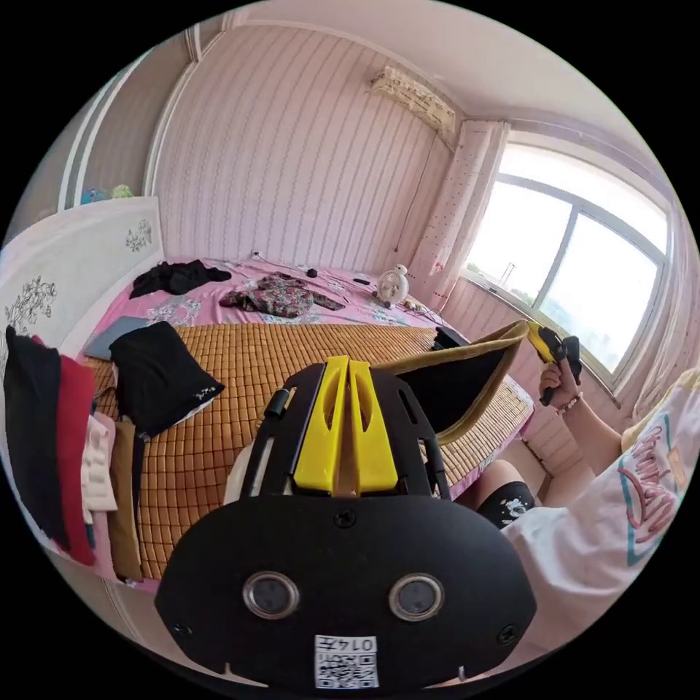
* **depth to the spot at column 247, row 230:** 117.4 centimeters
* **lens-to-spot at column 289, row 289 distance:** 95.2 centimeters
* **distance camera to the spot at column 507, row 320:** 138.0 centimeters
* **front-most of the spot at column 400, row 442, the spot at column 504, row 214:** the spot at column 400, row 442
* **depth of the spot at column 285, row 179:** 105.6 centimeters
* **depth of the spot at column 313, row 424:** 7.9 centimeters
* **point-to-point distance the spot at column 400, row 442–the spot at column 507, row 320:** 184.2 centimeters
